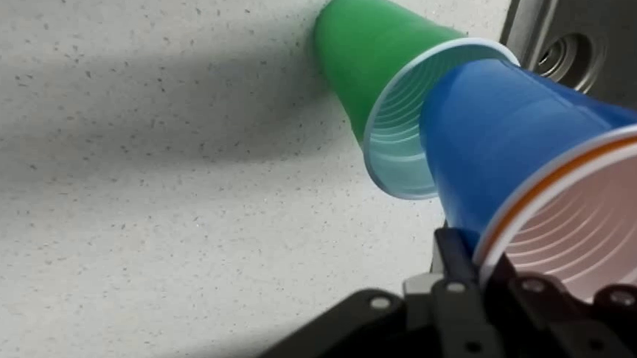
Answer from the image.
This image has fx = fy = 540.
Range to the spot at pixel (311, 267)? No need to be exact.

484 mm

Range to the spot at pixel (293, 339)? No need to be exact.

108 mm

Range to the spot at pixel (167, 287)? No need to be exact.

445 mm

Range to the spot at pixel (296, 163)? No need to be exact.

405 mm

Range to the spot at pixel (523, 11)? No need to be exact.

379 mm

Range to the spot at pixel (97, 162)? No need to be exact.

355 mm

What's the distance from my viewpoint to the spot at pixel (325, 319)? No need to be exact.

115 mm

